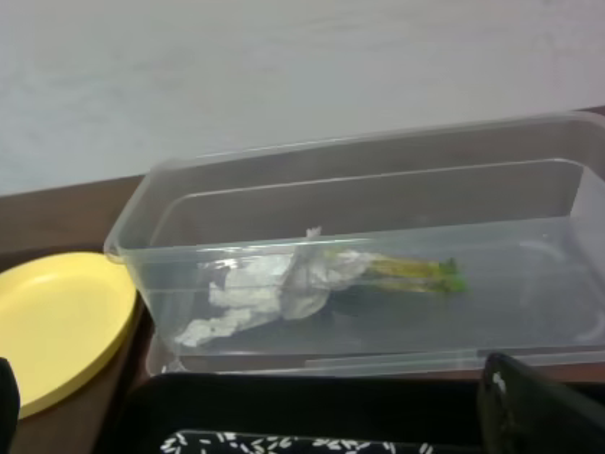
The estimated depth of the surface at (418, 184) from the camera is 372 mm.
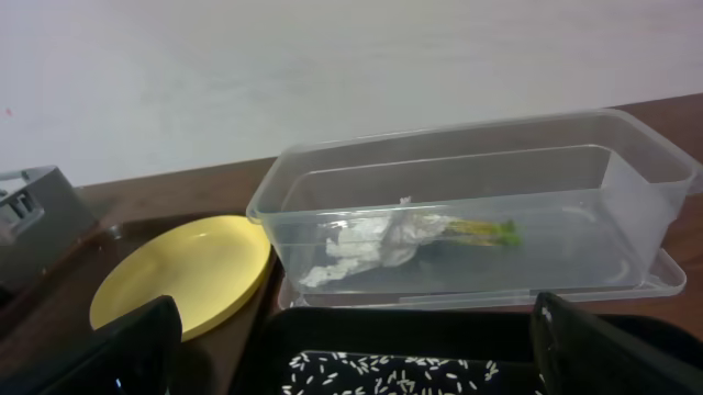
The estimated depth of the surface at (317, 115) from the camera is 596 mm.
